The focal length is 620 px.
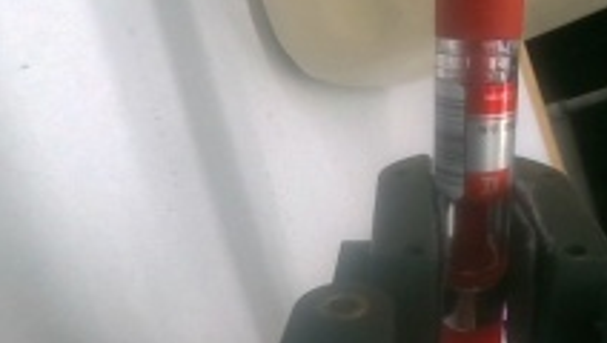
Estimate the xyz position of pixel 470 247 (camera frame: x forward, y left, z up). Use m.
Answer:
(0.091, -0.025, -0.011)

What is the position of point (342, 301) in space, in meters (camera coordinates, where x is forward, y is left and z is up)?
(0.072, -0.005, -0.015)

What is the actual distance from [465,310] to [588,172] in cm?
160.7

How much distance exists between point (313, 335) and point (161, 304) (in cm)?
7.6

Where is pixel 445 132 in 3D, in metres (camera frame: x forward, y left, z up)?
(0.090, -0.021, 0.006)

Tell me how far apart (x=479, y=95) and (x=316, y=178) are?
103mm

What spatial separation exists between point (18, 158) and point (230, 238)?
50mm

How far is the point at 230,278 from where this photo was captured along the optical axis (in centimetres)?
15.1

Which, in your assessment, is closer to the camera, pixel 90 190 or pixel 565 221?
pixel 565 221

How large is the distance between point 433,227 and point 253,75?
106 millimetres

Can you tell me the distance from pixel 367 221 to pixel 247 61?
6.3cm

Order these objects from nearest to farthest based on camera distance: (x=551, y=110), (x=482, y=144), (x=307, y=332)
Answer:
(x=307, y=332), (x=482, y=144), (x=551, y=110)

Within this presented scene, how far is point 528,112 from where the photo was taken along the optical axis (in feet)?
1.191

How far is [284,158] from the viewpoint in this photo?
178 millimetres

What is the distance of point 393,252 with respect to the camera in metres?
0.077

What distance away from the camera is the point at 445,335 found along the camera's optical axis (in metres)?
0.095

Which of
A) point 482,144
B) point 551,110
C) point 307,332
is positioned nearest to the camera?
point 307,332

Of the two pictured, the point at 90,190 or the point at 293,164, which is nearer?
the point at 90,190

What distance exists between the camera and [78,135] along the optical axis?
0.133 meters

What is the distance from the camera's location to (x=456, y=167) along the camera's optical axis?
0.089m

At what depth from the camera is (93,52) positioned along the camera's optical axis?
0.141 metres

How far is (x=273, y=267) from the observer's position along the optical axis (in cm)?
16.3
